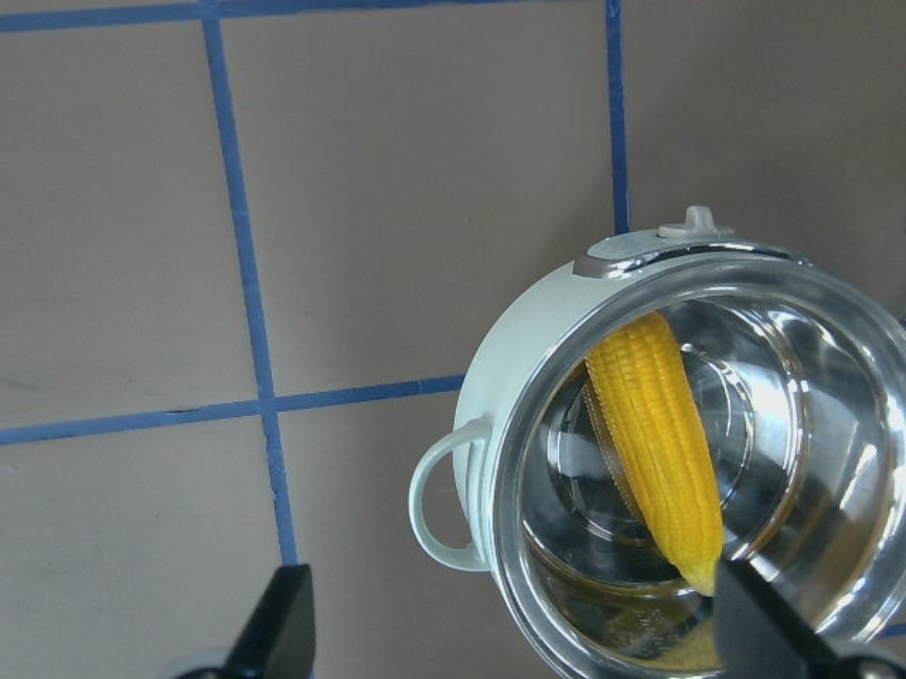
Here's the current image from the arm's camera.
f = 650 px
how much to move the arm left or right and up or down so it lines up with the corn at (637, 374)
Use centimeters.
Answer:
8.3 centimeters right, 2.1 centimeters up
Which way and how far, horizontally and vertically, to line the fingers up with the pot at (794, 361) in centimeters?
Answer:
18.8 centimeters right, 2.2 centimeters up
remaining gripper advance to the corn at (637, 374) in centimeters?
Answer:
18.8 centimeters
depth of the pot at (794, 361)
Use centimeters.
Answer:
38.7 centimeters
